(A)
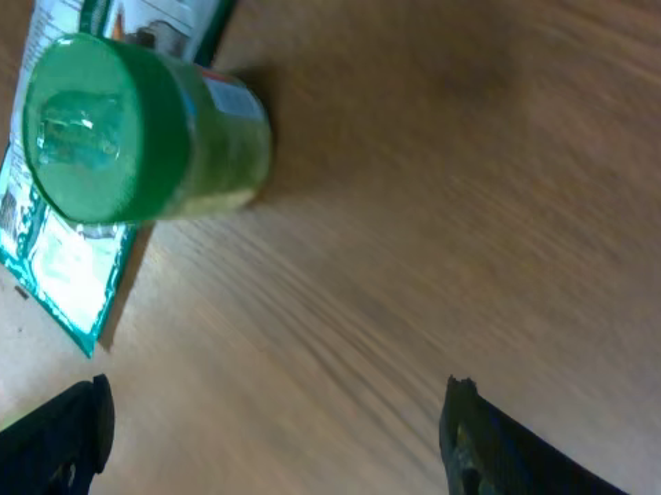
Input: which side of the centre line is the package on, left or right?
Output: left
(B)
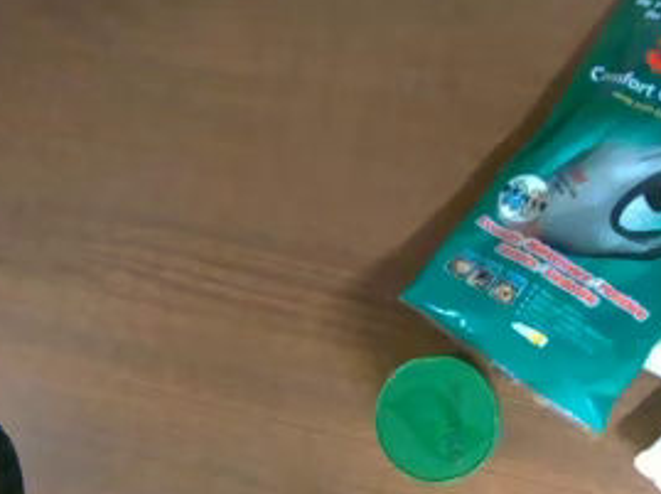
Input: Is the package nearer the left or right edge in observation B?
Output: right
